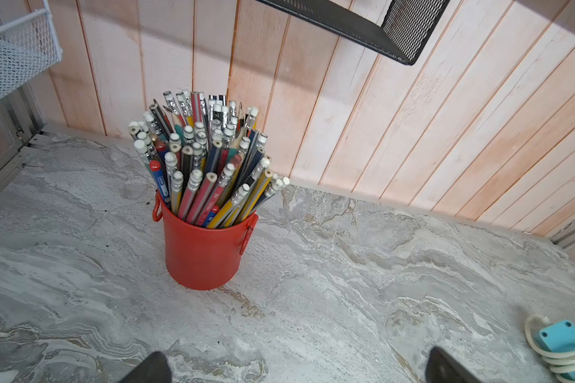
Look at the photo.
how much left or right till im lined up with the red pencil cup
From here, 91 mm left.
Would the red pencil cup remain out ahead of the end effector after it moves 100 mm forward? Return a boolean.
True
